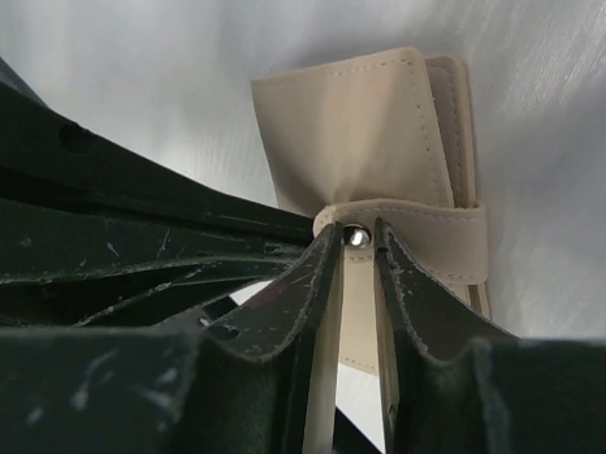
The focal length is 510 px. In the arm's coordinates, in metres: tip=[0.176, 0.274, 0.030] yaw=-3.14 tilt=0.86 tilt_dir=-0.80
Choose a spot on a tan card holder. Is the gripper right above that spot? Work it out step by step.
Tan card holder: at (367, 134)
Where the gripper would land: (363, 231)
Gap right in the picture ≈ -0.003 m
Gap up in the picture ≈ 0.028 m
Picture right, in the arm's axes = (cos(yaw), sin(yaw)) = (cos(-3.14), sin(-3.14)) = (-1.000, -0.002)
Picture up, in the arm's axes = (-sin(yaw), cos(yaw)) = (0.002, -1.000)
Move = gap right × picture right + gap up × picture up = -0.003 × (-1.000, -0.002) + 0.028 × (0.002, -1.000) = (0.003, -0.028) m
Goal = tip + move = (0.176, 0.274) + (0.003, -0.028) = (0.179, 0.246) m
Length of the move = √(0.003² + (-0.028)²) = 0.028 m
Lined up (within 0.02 m)? 0.028 ≥ 0.02, so no
